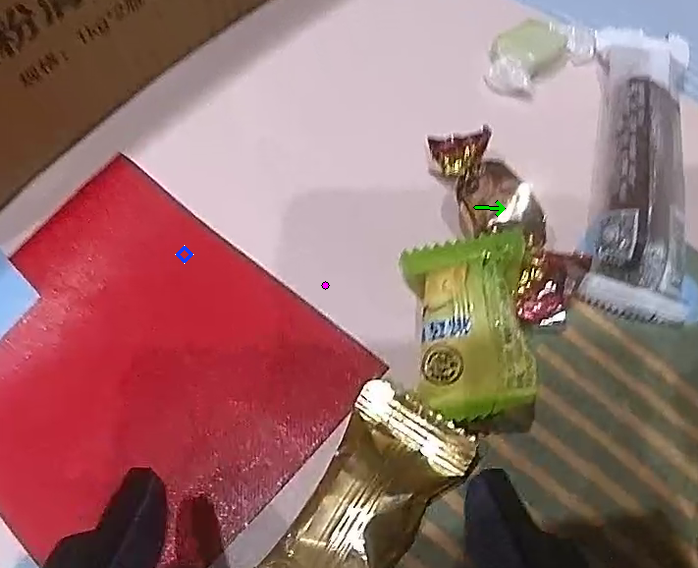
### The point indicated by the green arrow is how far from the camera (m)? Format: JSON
{"estimate_m": 0.140}

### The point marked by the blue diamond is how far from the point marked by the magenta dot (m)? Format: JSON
{"estimate_m": 0.039}

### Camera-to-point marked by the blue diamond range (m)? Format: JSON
{"estimate_m": 0.157}

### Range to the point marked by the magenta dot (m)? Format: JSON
{"estimate_m": 0.152}

